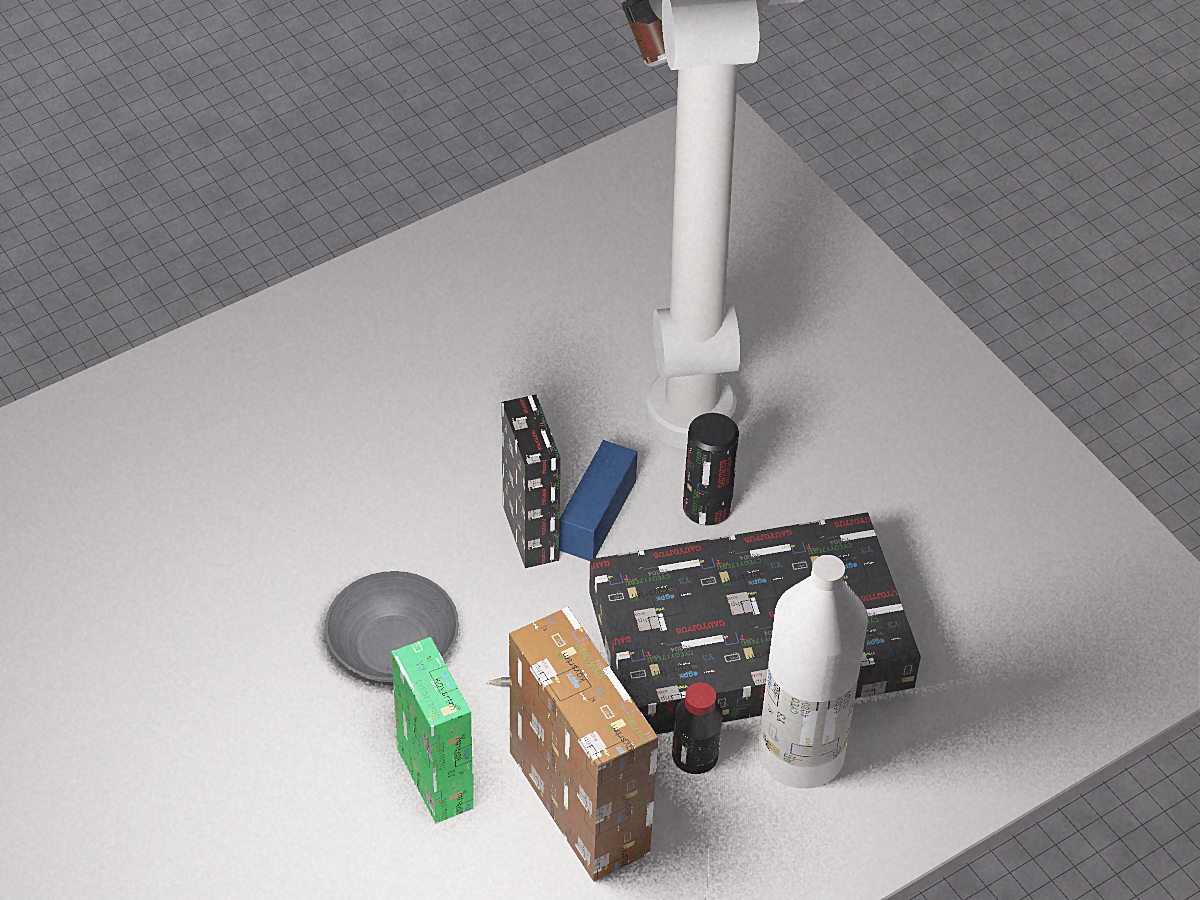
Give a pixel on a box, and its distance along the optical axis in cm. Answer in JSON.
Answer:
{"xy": [530, 480], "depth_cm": 273.0}

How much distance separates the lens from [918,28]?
4.606 metres

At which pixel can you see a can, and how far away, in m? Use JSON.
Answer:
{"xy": [710, 468], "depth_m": 2.806}

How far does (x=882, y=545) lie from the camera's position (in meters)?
2.875

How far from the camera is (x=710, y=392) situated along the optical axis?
2.914 m

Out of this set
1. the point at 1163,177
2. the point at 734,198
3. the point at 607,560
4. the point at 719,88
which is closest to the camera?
the point at 719,88

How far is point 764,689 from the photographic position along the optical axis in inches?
106.13

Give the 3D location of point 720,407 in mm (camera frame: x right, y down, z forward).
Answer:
(133, -47, 2947)

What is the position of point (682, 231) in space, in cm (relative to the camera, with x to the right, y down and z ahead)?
(8.5, -22.4, 274.6)

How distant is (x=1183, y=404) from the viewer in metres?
4.081

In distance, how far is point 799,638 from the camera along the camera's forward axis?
8.199ft

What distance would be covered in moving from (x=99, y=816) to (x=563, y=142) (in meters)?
2.018

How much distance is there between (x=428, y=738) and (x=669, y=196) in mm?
912

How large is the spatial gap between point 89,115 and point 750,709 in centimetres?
213.8

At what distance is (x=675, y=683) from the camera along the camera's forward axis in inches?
105.76

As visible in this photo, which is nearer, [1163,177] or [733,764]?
[733,764]

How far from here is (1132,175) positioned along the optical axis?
439.1 centimetres

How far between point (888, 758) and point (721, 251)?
1.794ft

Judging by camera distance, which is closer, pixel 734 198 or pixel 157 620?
pixel 157 620
